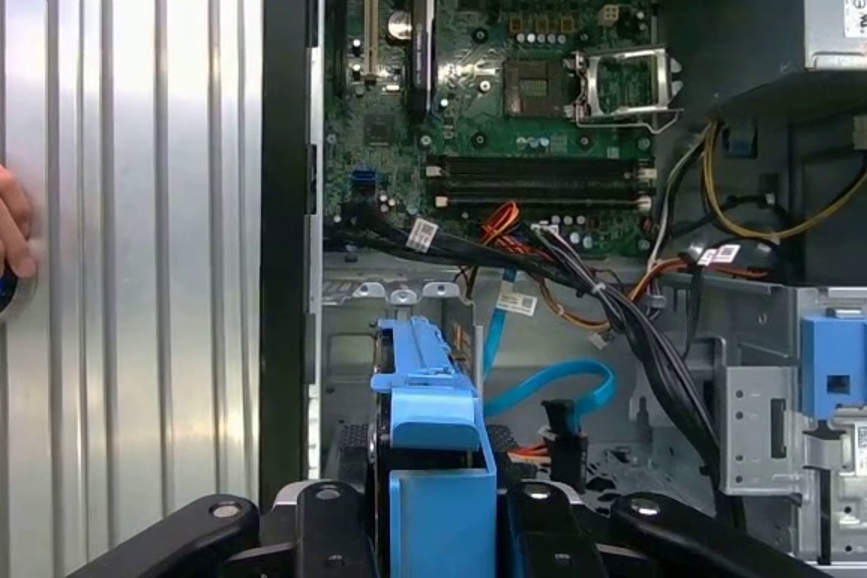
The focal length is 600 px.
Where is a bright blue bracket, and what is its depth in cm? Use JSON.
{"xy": [831, 341], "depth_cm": 26.8}
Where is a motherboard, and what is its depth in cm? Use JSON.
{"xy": [471, 30], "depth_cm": 42.4}
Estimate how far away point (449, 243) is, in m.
0.348
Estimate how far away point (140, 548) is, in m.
0.094
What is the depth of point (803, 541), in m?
0.281
